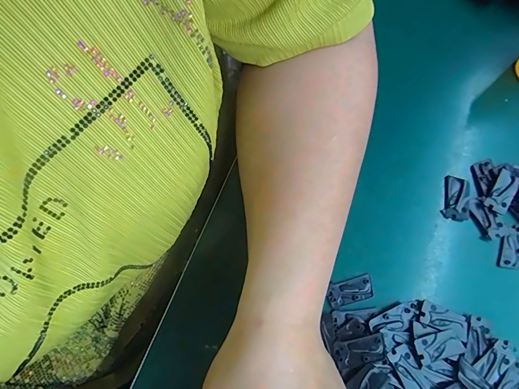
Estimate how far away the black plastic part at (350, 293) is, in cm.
25.0
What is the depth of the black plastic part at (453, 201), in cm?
26.7
